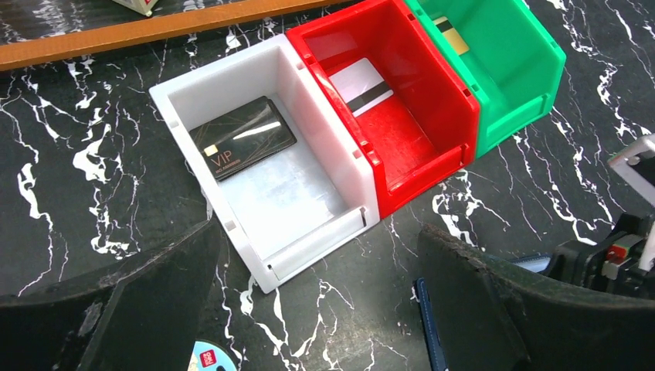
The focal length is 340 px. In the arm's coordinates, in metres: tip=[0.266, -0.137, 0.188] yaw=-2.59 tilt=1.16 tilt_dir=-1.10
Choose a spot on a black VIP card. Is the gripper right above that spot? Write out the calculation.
Black VIP card: pixel (242, 137)
Going straight down, the gripper lands at: (290, 253)
Gap right in the picture ≈ -0.047 m
Gap up in the picture ≈ 0.112 m
Picture right, in the arm's axes = (cos(yaw), sin(yaw)) = (cos(-2.59), sin(-2.59)) = (-0.852, -0.524)
Picture up, in the arm's axes = (-sin(yaw), cos(yaw)) = (0.524, -0.852)
Move = gap right × picture right + gap up × picture up = -0.047 × (-0.852, -0.524) + 0.112 × (0.524, -0.852) = (0.099, -0.071) m
New position = tip + move = (0.266, -0.137) + (0.099, -0.071) = (0.365, -0.208) m
Distance to move = √(0.099² + (-0.071)²) = 0.122 m
Lined up (within 0.02 m)? 0.122 ≥ 0.02, so no
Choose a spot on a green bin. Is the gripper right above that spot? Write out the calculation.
Green bin: pixel (524, 69)
Going straight down, the gripper lands at: (290, 253)
Gap right in the picture ≈ 0.249 m
Gap up in the picture ≈ 0.199 m
Picture right, in the arm's axes = (cos(yaw), sin(yaw)) = (cos(-2.59), sin(-2.59)) = (-0.852, -0.524)
Picture up, in the arm's axes = (-sin(yaw), cos(yaw)) = (0.524, -0.852)
Move = gap right × picture right + gap up × picture up = 0.249 × (-0.852, -0.524) + 0.199 × (0.524, -0.852) = (-0.108, -0.300) m
New position = tip + move = (0.266, -0.137) + (-0.108, -0.300) = (0.158, -0.437) m
Distance to move = √((-0.108)² + (-0.300)²) = 0.319 m
Lined up (within 0.02 m)? 0.319 ≥ 0.02, so no
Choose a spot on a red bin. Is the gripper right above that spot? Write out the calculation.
Red bin: pixel (432, 124)
Going straight down, the gripper lands at: (290, 253)
Gap right in the picture ≈ 0.147 m
Gap up in the picture ≈ 0.136 m
Picture right, in the arm's axes = (cos(yaw), sin(yaw)) = (cos(-2.59), sin(-2.59)) = (-0.852, -0.524)
Picture up, in the arm's axes = (-sin(yaw), cos(yaw)) = (0.524, -0.852)
Move = gap right × picture right + gap up × picture up = 0.147 × (-0.852, -0.524) + 0.136 × (0.524, -0.852) = (-0.054, -0.193) m
New position = tip + move = (0.266, -0.137) + (-0.054, -0.193) = (0.212, -0.330) m
Distance to move = √((-0.054)² + (-0.193)²) = 0.200 m
Lined up (within 0.02 m)? 0.200 ≥ 0.02, so no
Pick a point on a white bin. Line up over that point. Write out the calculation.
White bin: pixel (178, 96)
Going straight down, the gripper lands at: (290, 253)
Gap right in the picture ≈ -0.094 m
Gap up in the picture ≈ 0.118 m
Picture right, in the arm's axes = (cos(yaw), sin(yaw)) = (cos(-2.59), sin(-2.59)) = (-0.852, -0.524)
Picture up, in the arm's axes = (-sin(yaw), cos(yaw)) = (0.524, -0.852)
Move = gap right × picture right + gap up × picture up = -0.094 × (-0.852, -0.524) + 0.118 × (0.524, -0.852) = (0.142, -0.051) m
New position = tip + move = (0.266, -0.137) + (0.142, -0.051) = (0.408, -0.188) m
Distance to move = √(0.142² + (-0.051)²) = 0.151 m
Lined up to begin with (within 0.02 m)? 0.151 ≥ 0.02, so no
